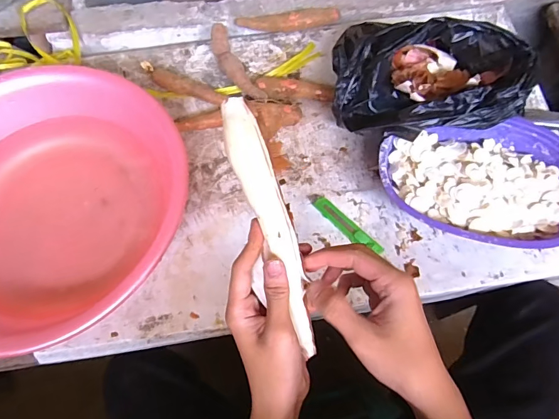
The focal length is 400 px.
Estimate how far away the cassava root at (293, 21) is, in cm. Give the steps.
Edges: (236, 25), (339, 11)
Physical size ~ 20.2 cm
Apparent size = sqrt((339 - 236)**2 + (25 - 11)**2) = 104 px
Distance = focal length * physical size / apparent size = 400 * 20.2 / 104 = 77.7 cm
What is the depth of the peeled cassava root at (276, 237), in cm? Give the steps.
Edges: (228, 97), (315, 354)
Physical size ~ 22.6 cm
Apparent size = sqrt((315 - 228)**2 + (354 - 97)**2) = 271 px
Distance = focal length * physical size / apparent size = 400 * 22.6 / 271 = 33.4 cm
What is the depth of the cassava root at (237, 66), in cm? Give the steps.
Edges: (214, 24), (260, 100)
Physical size ~ 16.3 cm
Apparent size = sqrt((260 - 214)**2 + (100 - 24)**2) = 89 px
Distance = focal length * physical size / apparent size = 400 * 16.3 / 89 = 73.3 cm
